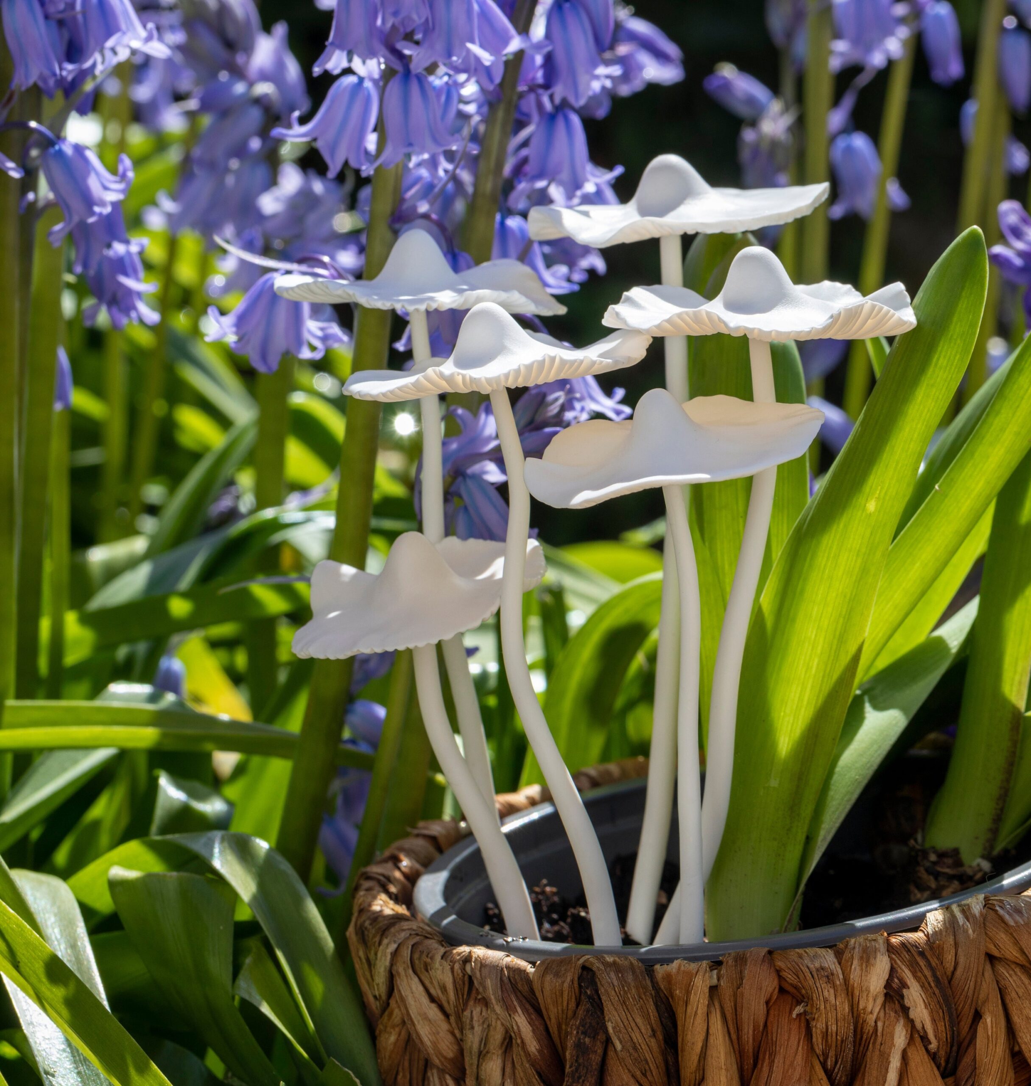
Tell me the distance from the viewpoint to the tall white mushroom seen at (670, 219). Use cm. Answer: Looks like 36.8 cm.
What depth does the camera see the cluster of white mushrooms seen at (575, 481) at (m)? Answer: Around 0.346 m.
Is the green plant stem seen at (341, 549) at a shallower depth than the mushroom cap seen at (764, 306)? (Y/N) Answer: N
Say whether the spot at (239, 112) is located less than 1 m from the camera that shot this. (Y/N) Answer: Y
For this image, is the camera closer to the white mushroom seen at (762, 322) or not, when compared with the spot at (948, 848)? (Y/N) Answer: Y
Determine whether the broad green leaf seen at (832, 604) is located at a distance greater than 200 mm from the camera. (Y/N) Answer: Y
